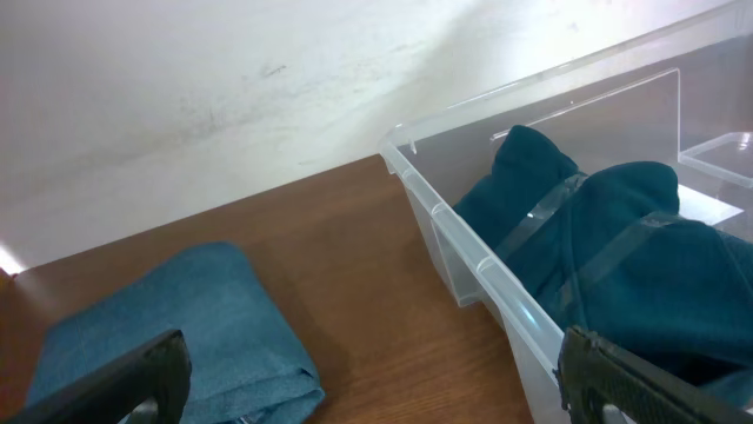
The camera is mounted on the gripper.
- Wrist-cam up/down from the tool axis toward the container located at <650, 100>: Up
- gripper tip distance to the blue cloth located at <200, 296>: 11.2 inches
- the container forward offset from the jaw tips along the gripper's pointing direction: 11.0 inches
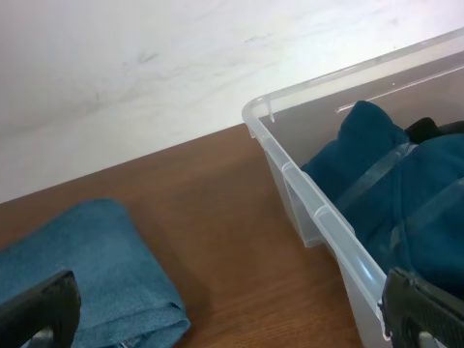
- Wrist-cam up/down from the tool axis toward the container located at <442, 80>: Up
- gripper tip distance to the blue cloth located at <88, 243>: 11.2 inches
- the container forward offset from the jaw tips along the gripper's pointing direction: 10.7 inches
